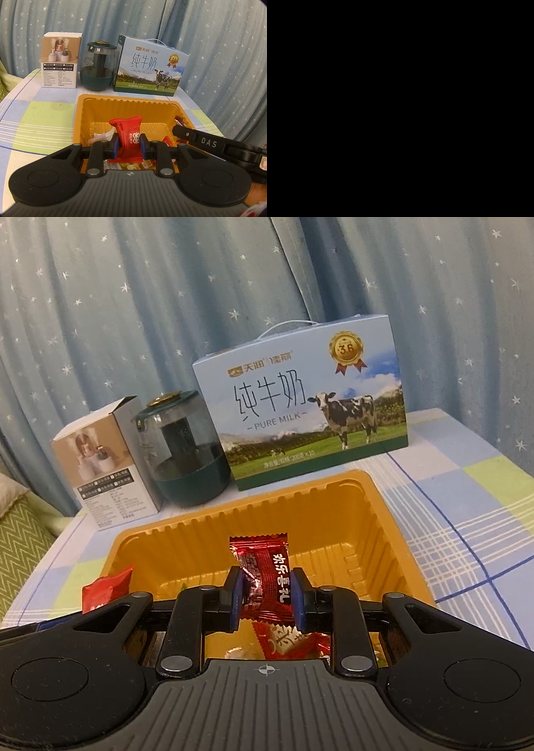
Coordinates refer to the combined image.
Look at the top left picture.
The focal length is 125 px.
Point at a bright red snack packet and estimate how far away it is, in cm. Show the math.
Pixel: (129, 133)
Edge pixels: (125, 119), (125, 163)
Size in pixels = 163 − 119 = 44 px
True size ≈ 5.7 cm
Depth = focal length × true size / size in pixels = 125 × 5.7 / 44 = 16.2 cm
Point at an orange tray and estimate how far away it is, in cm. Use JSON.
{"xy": [78, 116], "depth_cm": 22.1}
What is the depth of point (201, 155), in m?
0.073
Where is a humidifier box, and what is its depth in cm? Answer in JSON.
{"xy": [60, 61], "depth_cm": 34.4}
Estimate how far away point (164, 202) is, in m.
0.039
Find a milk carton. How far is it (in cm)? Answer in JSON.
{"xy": [150, 66], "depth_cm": 44.0}
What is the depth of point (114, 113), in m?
0.308
